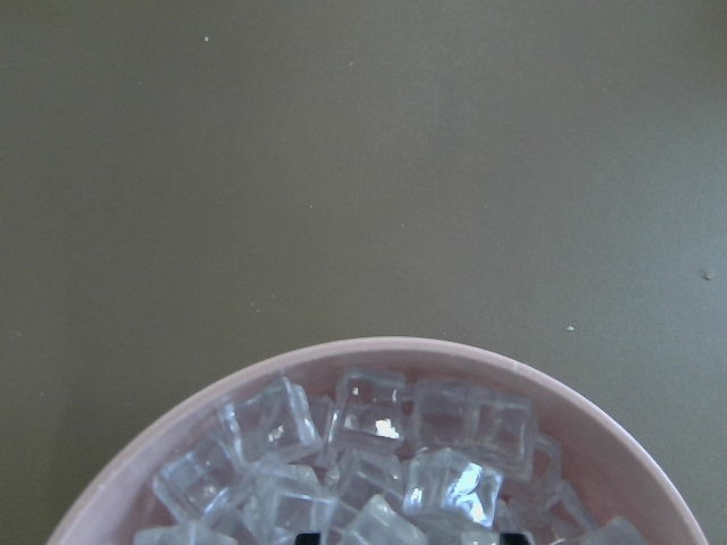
Depth order question: does the ice located at (452, 481) come after the spot at pixel (590, 301) going away from the camera?
[A] Yes
[B] No
-> [B]
Estimate the true distance between the ice located at (452, 481) and the spot at pixel (542, 53).
[A] 48.9 cm
[B] 22.4 cm
-> [B]
From the camera, how far is the spot at pixel (314, 290)?
[A] 24.8 cm
[B] 4.4 cm
[C] 7.8 cm
[D] 13.9 cm
-> [A]
Camera-to-spot at pixel (635, 368) range?
[A] 13.4 cm
[B] 50.6 cm
[C] 26.1 cm
[D] 98.0 cm
-> [C]
